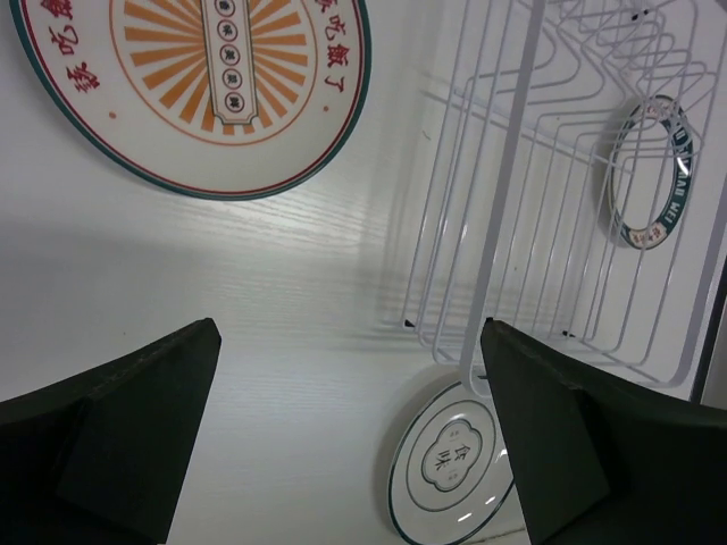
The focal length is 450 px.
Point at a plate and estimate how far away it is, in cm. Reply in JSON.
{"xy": [220, 99], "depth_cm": 28.1}
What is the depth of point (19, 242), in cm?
24.3
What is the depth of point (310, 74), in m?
0.306
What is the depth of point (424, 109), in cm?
36.4
